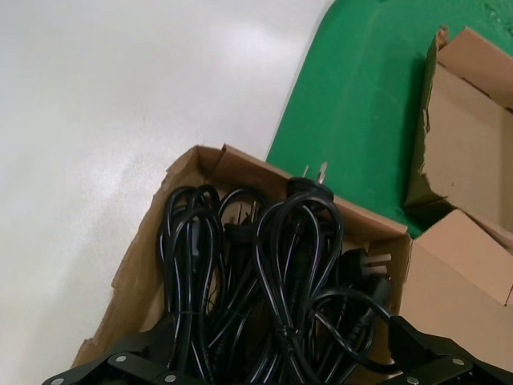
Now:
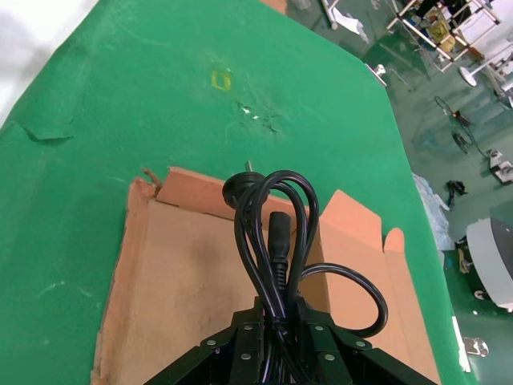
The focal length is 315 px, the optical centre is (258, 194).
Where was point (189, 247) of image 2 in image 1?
[450, 97]
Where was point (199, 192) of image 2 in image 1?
[472, 55]
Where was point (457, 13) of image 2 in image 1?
out of view
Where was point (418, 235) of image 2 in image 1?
out of view
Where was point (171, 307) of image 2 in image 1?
[439, 129]
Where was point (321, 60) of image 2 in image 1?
out of view
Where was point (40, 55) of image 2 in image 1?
out of view
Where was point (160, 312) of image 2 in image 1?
[433, 129]
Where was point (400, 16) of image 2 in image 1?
out of view
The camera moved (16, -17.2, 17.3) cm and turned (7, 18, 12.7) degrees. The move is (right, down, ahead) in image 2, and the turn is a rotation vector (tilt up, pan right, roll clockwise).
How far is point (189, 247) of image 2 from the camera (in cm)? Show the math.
Same point in image 1: (450, 97)
Lens distortion: small
Without the rotation = (450, 97) rotated by (-7, -18, -12.7) degrees = (312, 122)
Shift in y = 122 − 247 = -125 px
Pixels from centre = 122 − 194 = -72 px
Depth = (focal length × move down − pixels from centre × move ahead) / shift = (315 × (-17.2) − (-72) × 17.3) / (-125) = (-5418 − (-1245.6)) / (-125) = -4172.4 / (-125) = 33.4 cm
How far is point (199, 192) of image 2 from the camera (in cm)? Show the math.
Same point in image 1: (472, 55)
Lens distortion: small
Without the rotation = (472, 55) rotated by (-7, -18, -12.7) degrees = (320, 87)
Shift in x = 320 − 199 = 121 px
Pixels from centre = 320 − 258 = 62 px
Depth = (focal length × move right − pixels from centre × move ahead) / shift = (315 × 16 − 62 × 17.3) / 121 = (5040 − 1072.6) / 121 = 3967.4 / 121 = 32.8 cm
